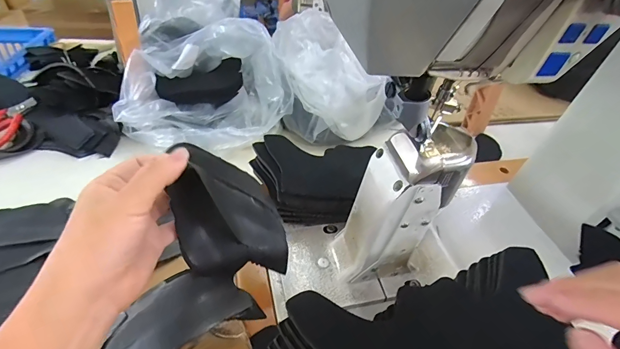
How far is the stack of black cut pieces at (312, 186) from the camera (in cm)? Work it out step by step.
Edges: (249, 164), (368, 164)
Real size ≈ 14.6 cm
Size in the image = 368 − 249 = 119 px
Focal length ≈ 350 px
Distance = focal length × real size ÷ size in the image = 350 × 14.6 ÷ 119 = 42.9 cm
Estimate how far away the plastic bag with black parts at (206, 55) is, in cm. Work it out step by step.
Edges: (113, 105), (292, 104)
Real size ≈ 27.9 cm
Size in the image = √((292 − 113)² + (105 − 104)²) = 179 px
Distance = focal length × real size ÷ size in the image = 350 × 27.9 ÷ 179 = 54.6 cm
